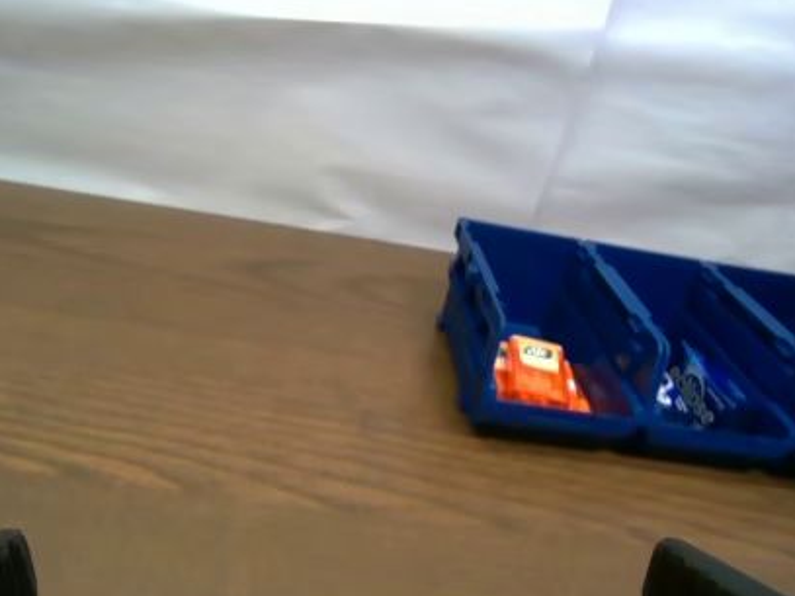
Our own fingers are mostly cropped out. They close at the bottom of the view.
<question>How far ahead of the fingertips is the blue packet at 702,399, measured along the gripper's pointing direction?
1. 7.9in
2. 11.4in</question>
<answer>2</answer>
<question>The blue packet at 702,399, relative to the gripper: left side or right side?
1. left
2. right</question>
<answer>2</answer>
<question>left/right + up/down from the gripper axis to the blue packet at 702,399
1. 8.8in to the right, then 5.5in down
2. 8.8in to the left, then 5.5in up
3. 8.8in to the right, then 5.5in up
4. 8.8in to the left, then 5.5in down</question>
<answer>1</answer>
